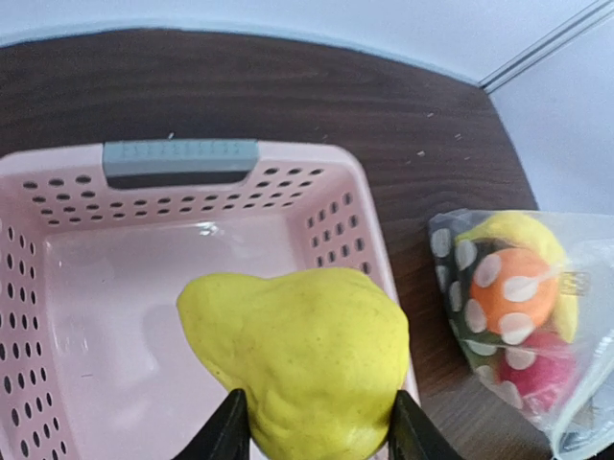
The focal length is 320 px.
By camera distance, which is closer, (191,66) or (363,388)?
(363,388)

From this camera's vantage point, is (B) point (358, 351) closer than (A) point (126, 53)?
Yes

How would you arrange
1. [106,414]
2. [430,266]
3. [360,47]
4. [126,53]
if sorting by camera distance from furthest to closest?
[360,47]
[430,266]
[126,53]
[106,414]

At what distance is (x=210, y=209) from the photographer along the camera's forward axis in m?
0.205

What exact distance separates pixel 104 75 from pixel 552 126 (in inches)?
28.66

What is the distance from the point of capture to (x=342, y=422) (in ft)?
0.247

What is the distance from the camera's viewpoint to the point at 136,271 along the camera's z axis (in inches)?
7.46

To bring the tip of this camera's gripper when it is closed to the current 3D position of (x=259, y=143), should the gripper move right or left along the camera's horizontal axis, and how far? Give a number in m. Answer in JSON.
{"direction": "left", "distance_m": 0.031}

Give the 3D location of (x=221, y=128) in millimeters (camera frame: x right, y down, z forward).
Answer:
(-78, -92, 250)

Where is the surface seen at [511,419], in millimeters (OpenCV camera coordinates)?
(265, 241, 332)

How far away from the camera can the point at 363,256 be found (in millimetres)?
191

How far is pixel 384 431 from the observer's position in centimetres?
8.1

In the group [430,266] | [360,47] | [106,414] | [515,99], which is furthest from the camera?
[515,99]

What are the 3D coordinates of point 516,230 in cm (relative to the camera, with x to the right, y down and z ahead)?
(17.2, -0.8, 23.8)

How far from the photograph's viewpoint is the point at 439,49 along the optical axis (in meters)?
0.449

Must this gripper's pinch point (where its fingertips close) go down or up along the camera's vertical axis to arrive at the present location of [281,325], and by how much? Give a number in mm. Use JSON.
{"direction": "up", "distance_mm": 29}

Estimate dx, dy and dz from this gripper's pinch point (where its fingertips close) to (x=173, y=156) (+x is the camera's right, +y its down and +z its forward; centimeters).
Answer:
(-6.9, -9.3, 4.8)

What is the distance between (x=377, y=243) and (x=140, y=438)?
19.5cm

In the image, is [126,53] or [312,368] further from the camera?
[126,53]

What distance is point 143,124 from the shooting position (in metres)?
0.219

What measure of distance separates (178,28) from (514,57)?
62.4cm

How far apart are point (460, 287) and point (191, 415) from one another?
242mm

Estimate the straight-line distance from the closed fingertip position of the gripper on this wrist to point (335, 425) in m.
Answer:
0.019

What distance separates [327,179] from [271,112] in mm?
120

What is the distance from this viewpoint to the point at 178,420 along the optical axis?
0.175 metres

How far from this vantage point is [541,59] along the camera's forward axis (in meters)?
0.476
